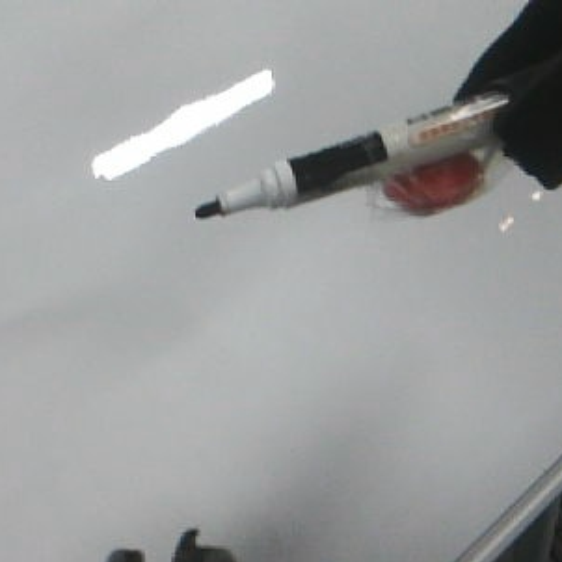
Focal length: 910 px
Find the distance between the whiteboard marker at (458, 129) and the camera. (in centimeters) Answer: 26.4 cm.
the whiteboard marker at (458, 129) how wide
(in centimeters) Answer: 1.3 cm.
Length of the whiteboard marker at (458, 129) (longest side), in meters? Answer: 0.091 m.
